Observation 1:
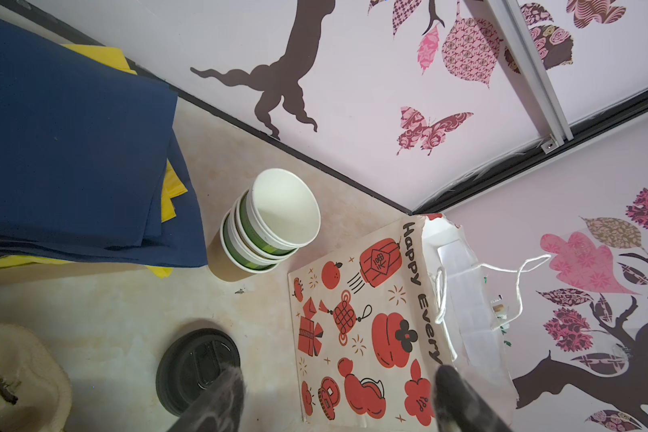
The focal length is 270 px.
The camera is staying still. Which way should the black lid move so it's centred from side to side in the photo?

right

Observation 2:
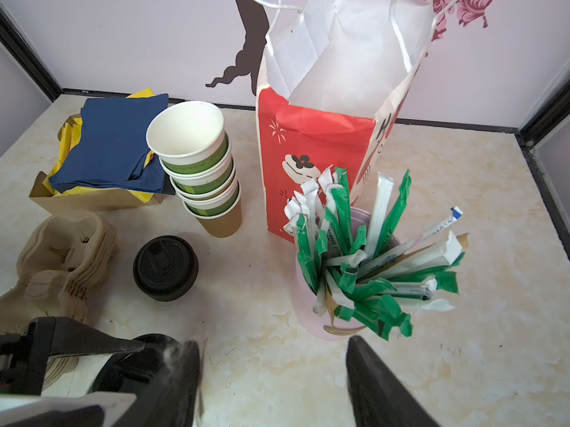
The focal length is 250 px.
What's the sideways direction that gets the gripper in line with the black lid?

left

